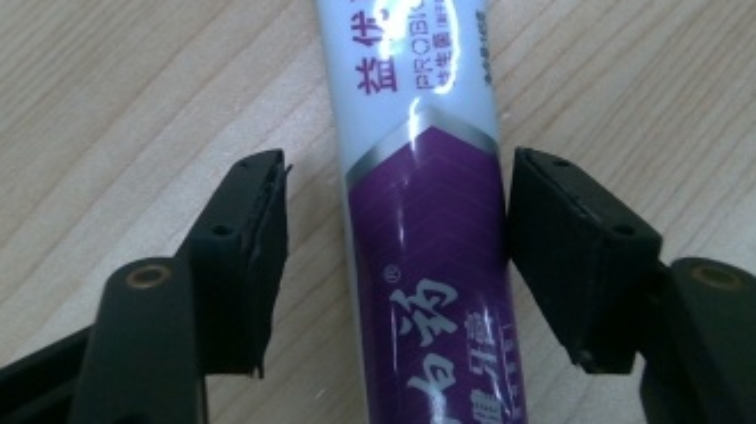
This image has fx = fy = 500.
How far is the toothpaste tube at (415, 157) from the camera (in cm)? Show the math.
True size ≈ 3.2 cm
Edges: (343, 164), (497, 150)
Size in the image = √((497 - 343)² + (164 - 150)²) = 155 px
Depth = focal length × true size / size in the image = 500 × 3.2 / 155 = 10.3 cm
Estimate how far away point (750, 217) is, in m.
0.114
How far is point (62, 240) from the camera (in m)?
0.123
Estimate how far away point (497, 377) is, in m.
0.097
